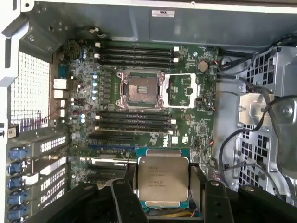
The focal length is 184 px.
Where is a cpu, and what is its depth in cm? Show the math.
Location: (163, 178)
Edges: (161, 206), (162, 149)
Size in the image = sqrt((162 - 161)^2 + (206 - 149)^2) = 57 px
True size ≈ 4.8 cm
Distance from the camera = focal length * true size / size in the image = 184 * 4.8 / 57 = 15.5 cm
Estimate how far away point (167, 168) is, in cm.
15.4
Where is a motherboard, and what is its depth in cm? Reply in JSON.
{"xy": [139, 116], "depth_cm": 36.0}
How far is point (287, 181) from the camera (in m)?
0.278
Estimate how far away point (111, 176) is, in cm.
36.5
